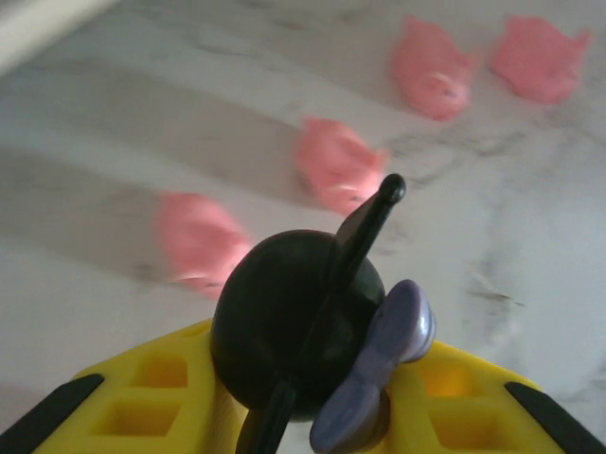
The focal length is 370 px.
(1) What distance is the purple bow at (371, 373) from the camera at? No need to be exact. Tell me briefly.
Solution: The purple bow at (371, 373) has a depth from the camera of 6 centimeters.
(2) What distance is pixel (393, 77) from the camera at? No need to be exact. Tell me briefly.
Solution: Pixel (393, 77) has a depth from the camera of 20 centimeters.
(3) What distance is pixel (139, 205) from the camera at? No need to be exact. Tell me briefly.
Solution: Pixel (139, 205) has a depth from the camera of 17 centimeters.
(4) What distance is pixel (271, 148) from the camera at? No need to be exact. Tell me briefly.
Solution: Pixel (271, 148) has a depth from the camera of 18 centimeters.
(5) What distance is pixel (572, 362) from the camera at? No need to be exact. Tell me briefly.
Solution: Pixel (572, 362) has a depth from the camera of 18 centimeters.
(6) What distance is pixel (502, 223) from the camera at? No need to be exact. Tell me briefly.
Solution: Pixel (502, 223) has a depth from the camera of 19 centimeters.
